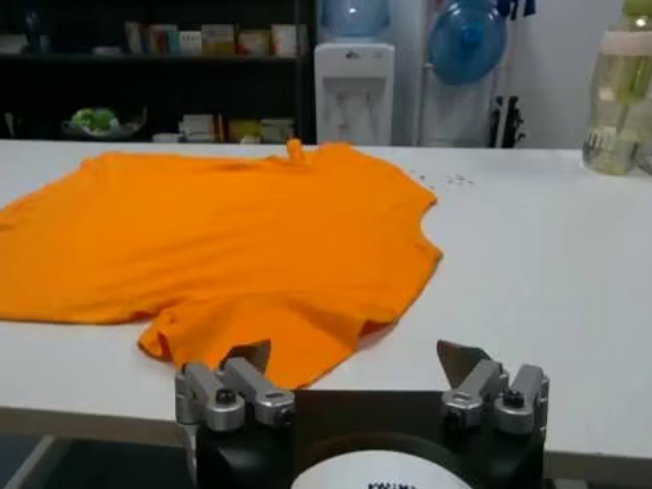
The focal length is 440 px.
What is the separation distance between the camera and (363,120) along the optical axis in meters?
1.698

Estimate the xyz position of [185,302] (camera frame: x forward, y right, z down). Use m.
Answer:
(0.380, -0.121, 0.050)

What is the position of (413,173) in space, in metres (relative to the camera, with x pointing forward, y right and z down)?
(0.652, 0.130, -0.105)

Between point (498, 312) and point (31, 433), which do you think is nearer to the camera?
point (31, 433)

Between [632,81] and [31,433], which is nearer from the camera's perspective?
[31,433]

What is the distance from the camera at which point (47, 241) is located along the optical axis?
48.7 cm

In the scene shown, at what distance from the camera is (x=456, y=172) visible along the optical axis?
654mm

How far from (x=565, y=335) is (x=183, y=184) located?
514 mm

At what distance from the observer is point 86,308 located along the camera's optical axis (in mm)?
372

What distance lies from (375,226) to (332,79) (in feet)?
4.159

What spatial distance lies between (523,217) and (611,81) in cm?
24.8

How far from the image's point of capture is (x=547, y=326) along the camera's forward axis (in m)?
0.341

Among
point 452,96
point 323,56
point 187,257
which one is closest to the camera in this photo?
point 187,257

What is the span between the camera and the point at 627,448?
0.245 metres

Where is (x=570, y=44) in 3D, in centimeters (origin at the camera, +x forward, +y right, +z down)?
(177.9, 100.3, -81.9)

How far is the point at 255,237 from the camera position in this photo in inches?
18.95

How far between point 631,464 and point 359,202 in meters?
0.381

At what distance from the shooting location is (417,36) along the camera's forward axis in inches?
72.16

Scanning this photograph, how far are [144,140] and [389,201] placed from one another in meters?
1.808

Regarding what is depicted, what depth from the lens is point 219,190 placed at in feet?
1.979

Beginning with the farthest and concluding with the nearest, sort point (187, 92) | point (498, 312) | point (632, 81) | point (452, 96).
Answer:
1. point (187, 92)
2. point (452, 96)
3. point (632, 81)
4. point (498, 312)

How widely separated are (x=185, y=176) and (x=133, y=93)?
1.761 meters

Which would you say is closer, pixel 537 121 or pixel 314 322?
pixel 314 322
